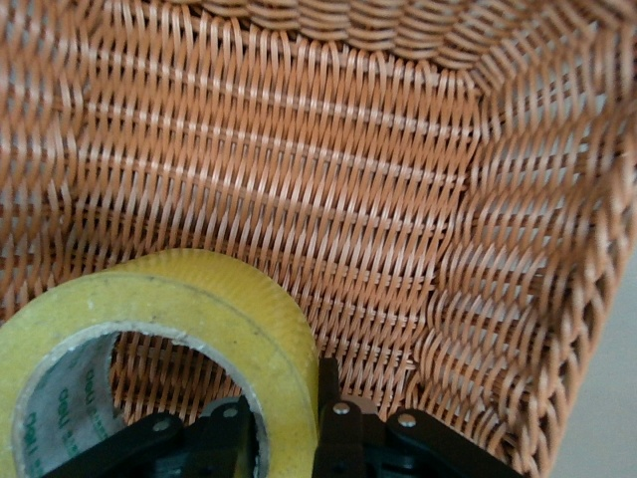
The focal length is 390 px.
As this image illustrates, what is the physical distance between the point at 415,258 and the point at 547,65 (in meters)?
0.095

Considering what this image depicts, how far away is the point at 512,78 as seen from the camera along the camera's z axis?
15.9 centimetres

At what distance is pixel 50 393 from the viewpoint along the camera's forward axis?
0.116 metres

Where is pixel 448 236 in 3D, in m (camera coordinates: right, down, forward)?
(0.060, -0.002, 0.181)

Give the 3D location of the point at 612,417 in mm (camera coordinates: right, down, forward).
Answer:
(157, 95, 205)

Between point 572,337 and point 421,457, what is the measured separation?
6.9 centimetres

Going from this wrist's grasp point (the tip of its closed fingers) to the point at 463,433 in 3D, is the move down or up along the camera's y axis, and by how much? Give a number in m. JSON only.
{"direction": "down", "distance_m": 0.019}

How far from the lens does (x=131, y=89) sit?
168mm

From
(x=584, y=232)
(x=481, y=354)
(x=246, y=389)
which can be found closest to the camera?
(x=246, y=389)

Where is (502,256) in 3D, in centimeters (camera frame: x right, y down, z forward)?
(7.4, 0.6, 15.6)

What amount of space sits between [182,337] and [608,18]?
168 mm

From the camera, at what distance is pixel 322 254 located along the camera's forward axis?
18.2 centimetres

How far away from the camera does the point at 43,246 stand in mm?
168

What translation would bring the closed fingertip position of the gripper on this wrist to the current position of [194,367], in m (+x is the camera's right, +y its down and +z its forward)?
(-0.051, 0.003, 0.025)

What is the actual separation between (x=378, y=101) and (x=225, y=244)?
9.6 centimetres

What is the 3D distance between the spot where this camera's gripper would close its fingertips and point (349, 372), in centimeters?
3.7

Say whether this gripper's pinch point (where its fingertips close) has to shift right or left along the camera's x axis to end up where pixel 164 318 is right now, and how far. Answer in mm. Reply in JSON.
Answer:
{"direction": "left", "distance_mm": 31}

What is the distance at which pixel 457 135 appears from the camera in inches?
6.93

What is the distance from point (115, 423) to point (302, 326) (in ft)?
0.280

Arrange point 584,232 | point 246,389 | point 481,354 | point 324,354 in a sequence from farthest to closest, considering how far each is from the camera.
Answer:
1. point 324,354
2. point 481,354
3. point 584,232
4. point 246,389

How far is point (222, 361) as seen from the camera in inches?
4.19

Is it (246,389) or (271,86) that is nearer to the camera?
(246,389)

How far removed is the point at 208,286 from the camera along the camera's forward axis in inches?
4.24

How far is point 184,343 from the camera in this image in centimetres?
10.4

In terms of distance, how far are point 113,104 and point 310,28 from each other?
9.3 centimetres

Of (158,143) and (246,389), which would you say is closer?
(246,389)

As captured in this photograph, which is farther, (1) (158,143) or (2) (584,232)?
(1) (158,143)
